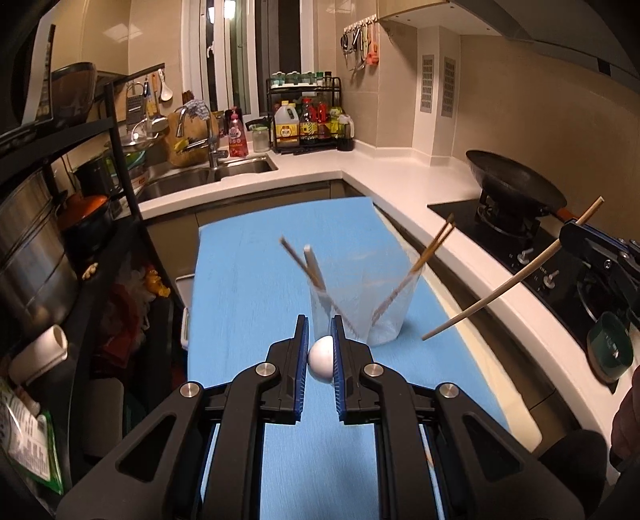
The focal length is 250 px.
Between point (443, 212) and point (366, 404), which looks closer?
point (366, 404)

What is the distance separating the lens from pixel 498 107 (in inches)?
25.97

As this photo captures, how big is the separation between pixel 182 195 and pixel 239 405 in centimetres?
94.2

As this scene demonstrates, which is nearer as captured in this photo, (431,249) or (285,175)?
(431,249)

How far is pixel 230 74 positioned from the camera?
1.051 m

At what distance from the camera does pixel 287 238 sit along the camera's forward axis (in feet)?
2.054

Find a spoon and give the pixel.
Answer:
(321, 360)

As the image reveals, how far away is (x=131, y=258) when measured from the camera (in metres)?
0.777

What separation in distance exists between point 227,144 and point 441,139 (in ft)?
3.596

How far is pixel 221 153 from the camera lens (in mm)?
1085

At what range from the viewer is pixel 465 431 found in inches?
1.65

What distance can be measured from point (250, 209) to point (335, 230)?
40.8 centimetres

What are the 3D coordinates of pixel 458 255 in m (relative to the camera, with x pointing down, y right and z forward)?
(-0.009, 0.301, 0.479)

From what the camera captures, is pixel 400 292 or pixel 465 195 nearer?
pixel 400 292

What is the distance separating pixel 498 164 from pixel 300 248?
0.716 m

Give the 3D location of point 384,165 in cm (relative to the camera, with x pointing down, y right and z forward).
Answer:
(-41.0, 27.9, 99.2)

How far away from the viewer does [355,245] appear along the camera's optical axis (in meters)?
0.595

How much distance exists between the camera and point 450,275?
1.679ft
